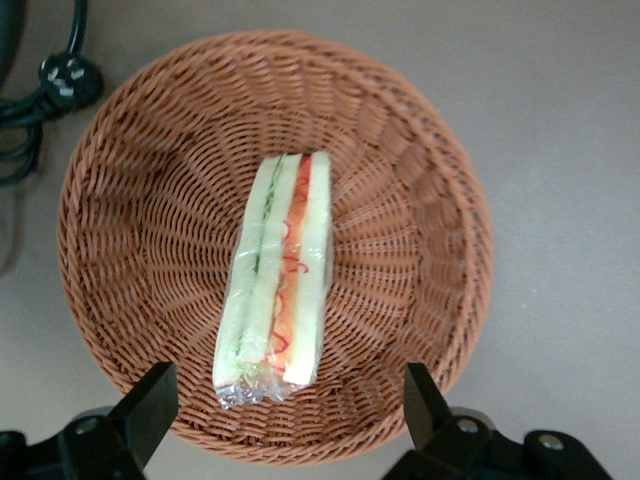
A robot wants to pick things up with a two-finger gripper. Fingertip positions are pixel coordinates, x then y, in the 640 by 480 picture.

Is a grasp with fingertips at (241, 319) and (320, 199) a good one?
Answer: No

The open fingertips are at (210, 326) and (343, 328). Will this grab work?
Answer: Yes

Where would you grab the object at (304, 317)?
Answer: [[207, 255], [354, 269]]

